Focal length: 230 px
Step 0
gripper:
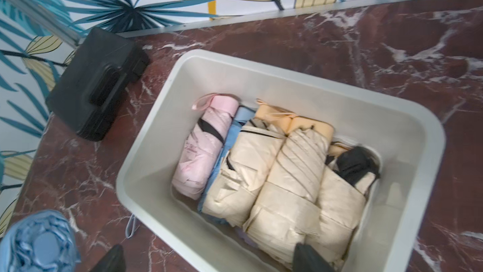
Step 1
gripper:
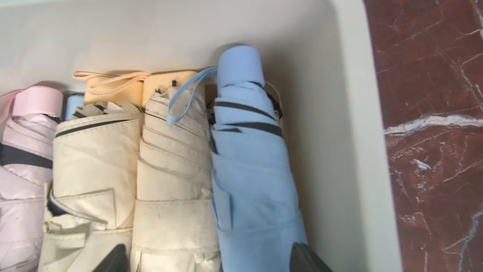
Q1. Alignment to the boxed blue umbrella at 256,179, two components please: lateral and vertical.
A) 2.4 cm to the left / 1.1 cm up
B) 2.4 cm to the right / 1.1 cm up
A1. B) 2.4 cm to the right / 1.1 cm up

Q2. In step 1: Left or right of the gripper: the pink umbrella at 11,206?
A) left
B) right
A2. A) left

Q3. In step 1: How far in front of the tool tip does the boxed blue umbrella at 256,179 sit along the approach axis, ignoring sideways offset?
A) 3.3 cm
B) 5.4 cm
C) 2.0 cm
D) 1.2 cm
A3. A) 3.3 cm

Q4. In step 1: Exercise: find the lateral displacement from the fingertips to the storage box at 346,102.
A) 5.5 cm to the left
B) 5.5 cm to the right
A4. B) 5.5 cm to the right

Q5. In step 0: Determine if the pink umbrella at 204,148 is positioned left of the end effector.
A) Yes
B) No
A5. A) Yes

